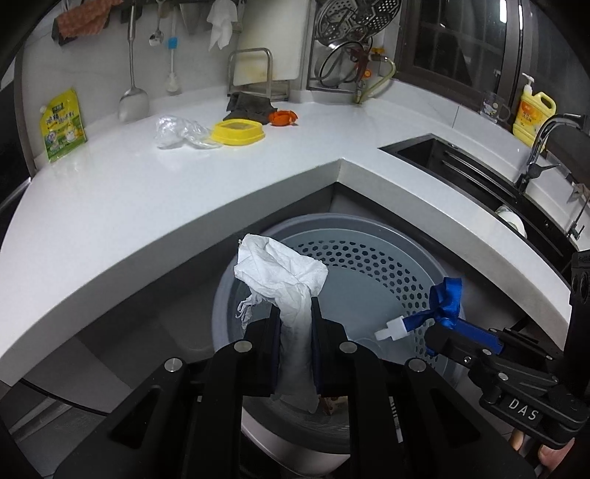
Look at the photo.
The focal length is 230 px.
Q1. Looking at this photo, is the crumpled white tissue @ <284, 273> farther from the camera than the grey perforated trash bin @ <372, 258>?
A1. no

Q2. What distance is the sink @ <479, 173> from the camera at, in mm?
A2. 469

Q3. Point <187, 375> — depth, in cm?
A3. 6.5

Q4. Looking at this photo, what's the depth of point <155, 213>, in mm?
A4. 165

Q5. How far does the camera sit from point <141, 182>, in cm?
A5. 20.0

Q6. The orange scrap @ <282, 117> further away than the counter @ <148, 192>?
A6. yes

